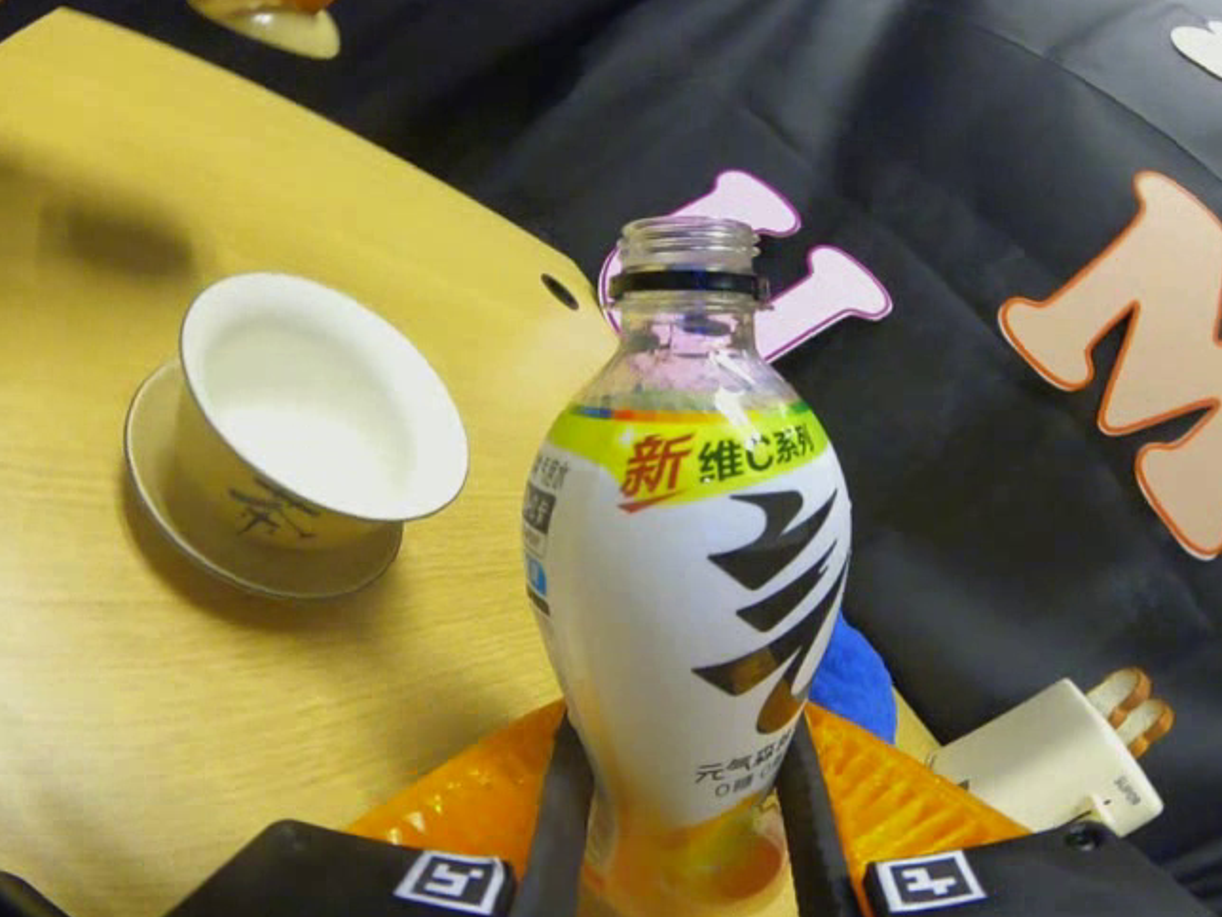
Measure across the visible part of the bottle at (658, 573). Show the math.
True size ≈ 5.3 cm
Edges: (526, 573), (845, 573)
Apparent size = 845 - 526 = 319 px
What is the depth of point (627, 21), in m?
0.725
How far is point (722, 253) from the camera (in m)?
0.100
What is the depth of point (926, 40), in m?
0.654
